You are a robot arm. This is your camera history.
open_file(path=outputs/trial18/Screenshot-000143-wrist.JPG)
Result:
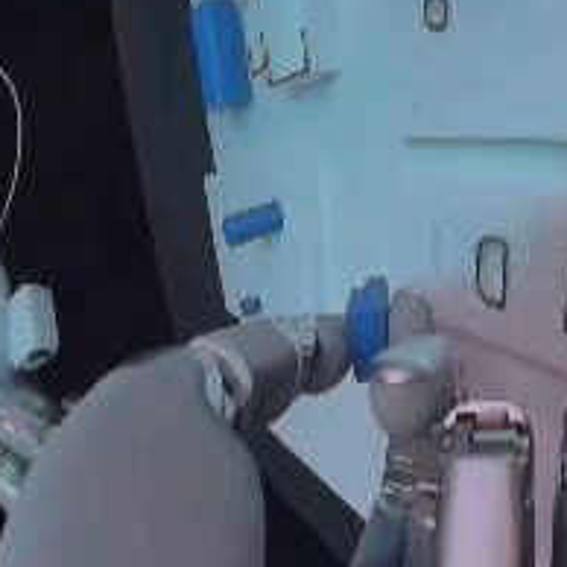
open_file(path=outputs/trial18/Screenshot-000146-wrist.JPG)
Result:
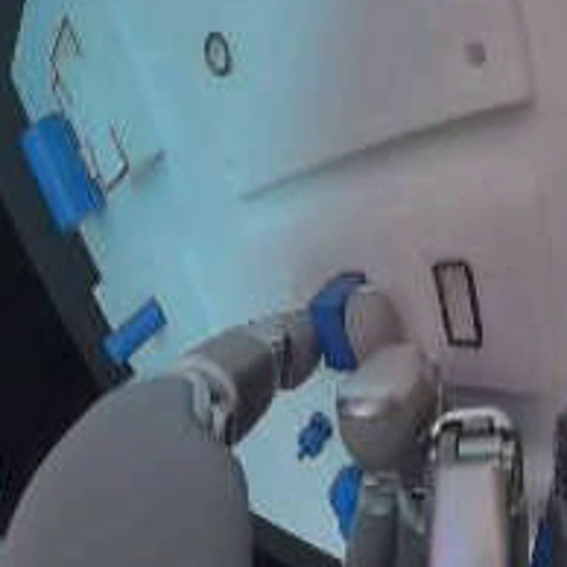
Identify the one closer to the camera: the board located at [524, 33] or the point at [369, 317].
the board located at [524, 33]
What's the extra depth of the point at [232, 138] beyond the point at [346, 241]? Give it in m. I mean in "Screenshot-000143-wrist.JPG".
approximately 0.091 metres
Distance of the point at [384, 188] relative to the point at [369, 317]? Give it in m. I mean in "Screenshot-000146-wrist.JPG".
approximately 0.032 metres
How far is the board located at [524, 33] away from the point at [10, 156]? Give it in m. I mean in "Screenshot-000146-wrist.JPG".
approximately 0.506 metres
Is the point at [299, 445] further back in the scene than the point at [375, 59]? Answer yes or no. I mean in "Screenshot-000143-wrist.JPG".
yes
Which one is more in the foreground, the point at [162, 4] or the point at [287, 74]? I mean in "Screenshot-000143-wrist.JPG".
the point at [287, 74]
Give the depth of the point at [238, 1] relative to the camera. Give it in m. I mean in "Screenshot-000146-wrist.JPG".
approximately 0.116 metres
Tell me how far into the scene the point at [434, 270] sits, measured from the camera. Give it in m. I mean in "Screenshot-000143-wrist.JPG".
approximately 0.172 metres
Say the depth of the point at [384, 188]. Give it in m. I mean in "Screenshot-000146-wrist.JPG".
approximately 0.115 metres
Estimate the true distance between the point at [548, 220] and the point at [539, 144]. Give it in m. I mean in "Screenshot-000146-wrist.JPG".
approximately 0.016 metres
